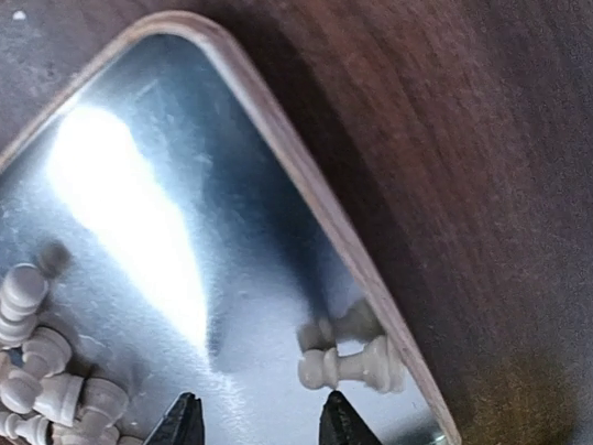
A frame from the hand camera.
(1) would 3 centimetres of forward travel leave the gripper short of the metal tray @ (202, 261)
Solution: no
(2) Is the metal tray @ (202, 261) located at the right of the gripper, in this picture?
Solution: no
